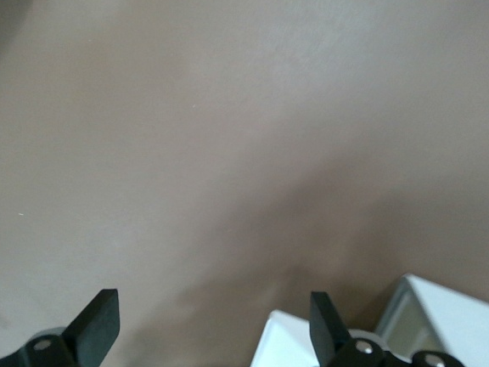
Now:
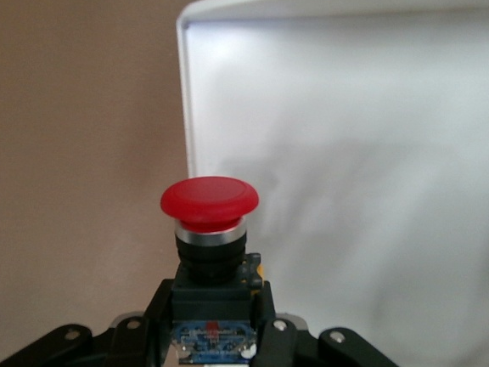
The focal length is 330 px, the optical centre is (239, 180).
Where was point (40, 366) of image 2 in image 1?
on the gripper
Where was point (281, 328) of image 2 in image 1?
on the gripper
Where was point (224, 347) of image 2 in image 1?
out of view
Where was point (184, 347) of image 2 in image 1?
out of view
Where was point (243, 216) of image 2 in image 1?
out of view
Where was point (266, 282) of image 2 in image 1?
on the gripper
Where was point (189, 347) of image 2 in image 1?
out of view
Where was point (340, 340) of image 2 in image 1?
on the gripper
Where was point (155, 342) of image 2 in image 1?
on the gripper
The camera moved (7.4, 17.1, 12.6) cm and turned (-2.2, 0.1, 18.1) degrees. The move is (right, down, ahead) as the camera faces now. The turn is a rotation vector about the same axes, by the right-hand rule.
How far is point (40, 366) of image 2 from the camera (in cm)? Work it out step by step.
Match in image 1: it moves with the camera, so can't triangulate
Depth by eye ≈ 9.6 cm
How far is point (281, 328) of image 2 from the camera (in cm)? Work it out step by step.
Match in image 1: it moves with the camera, so can't triangulate
Depth by eye ≈ 11.4 cm
